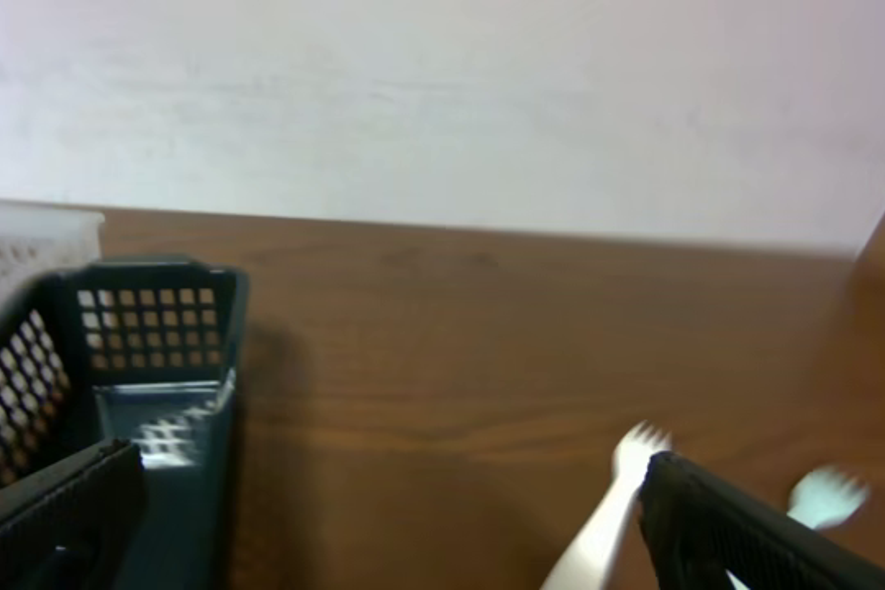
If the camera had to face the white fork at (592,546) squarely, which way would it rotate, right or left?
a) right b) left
a
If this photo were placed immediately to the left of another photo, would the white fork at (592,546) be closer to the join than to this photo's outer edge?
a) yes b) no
a
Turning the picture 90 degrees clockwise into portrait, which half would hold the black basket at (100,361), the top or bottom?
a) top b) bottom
a
